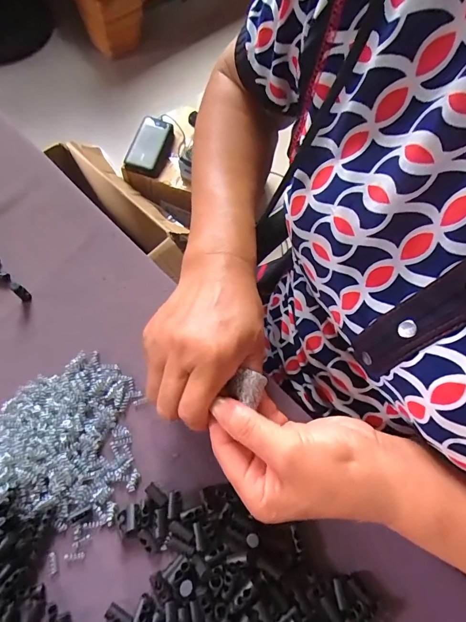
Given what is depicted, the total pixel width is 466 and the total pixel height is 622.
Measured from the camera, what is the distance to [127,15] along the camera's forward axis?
3.791ft

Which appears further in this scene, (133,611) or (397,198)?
(133,611)

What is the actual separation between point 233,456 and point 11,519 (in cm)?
16.6

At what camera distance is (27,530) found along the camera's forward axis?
259 mm

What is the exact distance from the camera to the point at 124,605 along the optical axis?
25.2cm

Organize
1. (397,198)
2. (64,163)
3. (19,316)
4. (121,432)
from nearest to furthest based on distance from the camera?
(397,198) < (121,432) < (19,316) < (64,163)

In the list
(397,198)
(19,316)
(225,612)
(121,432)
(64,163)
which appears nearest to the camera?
(397,198)

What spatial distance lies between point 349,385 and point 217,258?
147 millimetres

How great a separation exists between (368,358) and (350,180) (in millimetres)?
116

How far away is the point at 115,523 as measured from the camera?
0.27 metres

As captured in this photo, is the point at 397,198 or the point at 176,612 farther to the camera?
the point at 176,612

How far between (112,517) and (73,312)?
6.84 inches

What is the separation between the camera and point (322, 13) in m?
0.21

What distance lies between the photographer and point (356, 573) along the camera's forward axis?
267mm

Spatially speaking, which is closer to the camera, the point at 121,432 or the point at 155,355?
the point at 155,355

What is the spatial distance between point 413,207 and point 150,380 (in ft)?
0.65

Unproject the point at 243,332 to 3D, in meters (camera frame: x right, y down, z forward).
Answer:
(0.007, 0.014, 0.242)

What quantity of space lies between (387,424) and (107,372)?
0.23 meters

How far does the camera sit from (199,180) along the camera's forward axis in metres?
0.31

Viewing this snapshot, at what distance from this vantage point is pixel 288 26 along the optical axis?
0.26 meters

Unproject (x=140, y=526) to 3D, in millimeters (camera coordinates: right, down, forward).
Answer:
(-68, 156, 267)

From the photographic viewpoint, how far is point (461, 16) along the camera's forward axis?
0.565ft

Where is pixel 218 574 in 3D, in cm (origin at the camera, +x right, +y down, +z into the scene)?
(-1.0, 18.4, 25.5)
